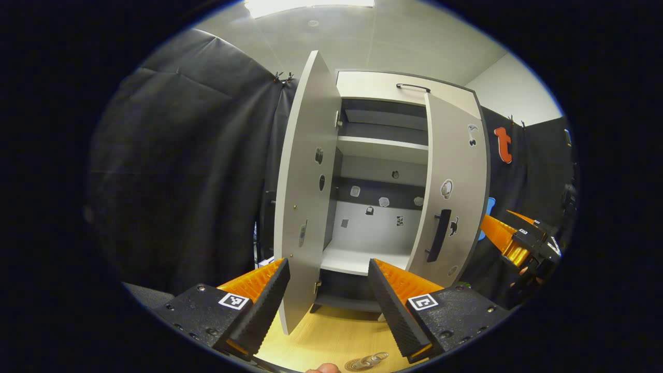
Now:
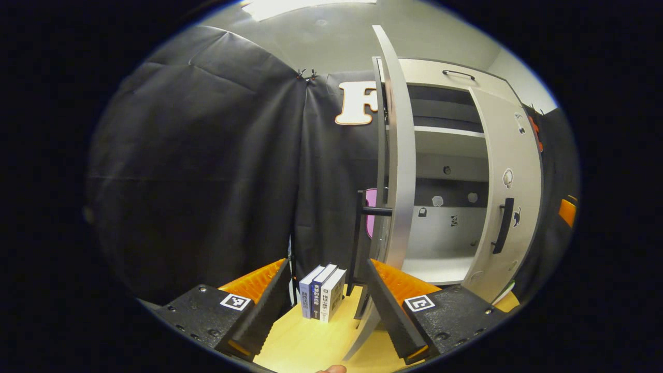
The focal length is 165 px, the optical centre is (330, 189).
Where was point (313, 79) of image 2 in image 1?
[289, 81]
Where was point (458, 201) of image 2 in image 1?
[404, 204]
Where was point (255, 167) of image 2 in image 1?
[226, 164]
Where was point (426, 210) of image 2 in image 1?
[373, 209]
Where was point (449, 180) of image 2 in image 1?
[397, 184]
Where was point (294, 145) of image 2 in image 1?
[263, 143]
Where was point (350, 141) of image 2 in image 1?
hidden
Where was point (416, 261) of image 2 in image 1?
[361, 254]
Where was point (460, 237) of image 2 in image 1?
[405, 236]
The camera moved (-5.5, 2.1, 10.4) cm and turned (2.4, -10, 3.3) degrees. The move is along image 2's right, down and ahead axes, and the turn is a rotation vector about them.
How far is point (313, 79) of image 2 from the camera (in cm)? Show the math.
Same point in image 1: (289, 81)
Lens distortion: too large to triangulate
Depth by eye ≈ 91.7 cm
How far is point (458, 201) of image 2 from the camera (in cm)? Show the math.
Same point in image 1: (404, 204)
Lens distortion: too large to triangulate
Depth by eye ≈ 49.5 cm
